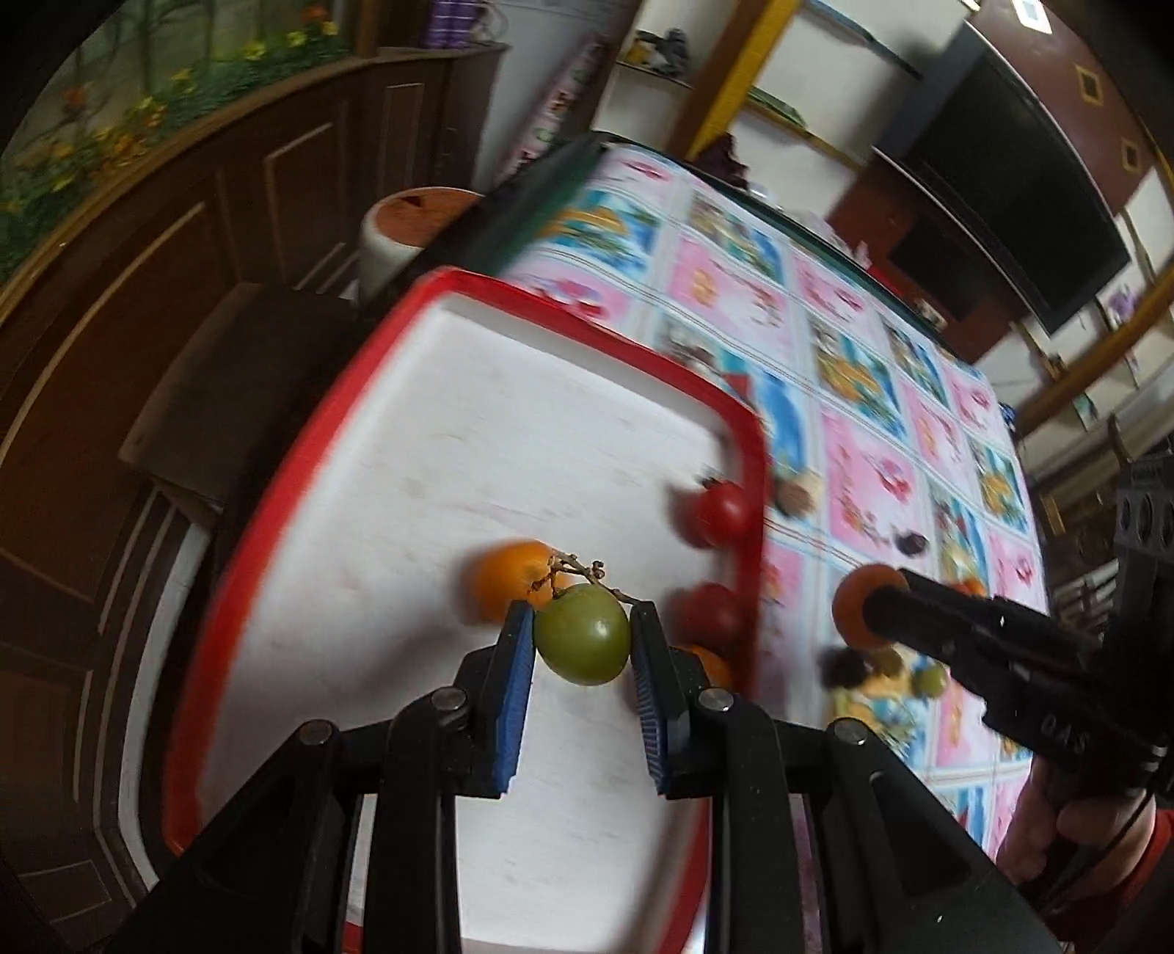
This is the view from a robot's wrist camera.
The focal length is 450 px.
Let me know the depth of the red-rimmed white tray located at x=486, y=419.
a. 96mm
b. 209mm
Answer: b
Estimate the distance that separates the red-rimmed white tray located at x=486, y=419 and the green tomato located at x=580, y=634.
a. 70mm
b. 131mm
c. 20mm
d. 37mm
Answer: b
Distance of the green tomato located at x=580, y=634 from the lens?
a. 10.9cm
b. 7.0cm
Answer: a
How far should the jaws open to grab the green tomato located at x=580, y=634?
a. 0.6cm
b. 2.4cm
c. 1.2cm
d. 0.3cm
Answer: b
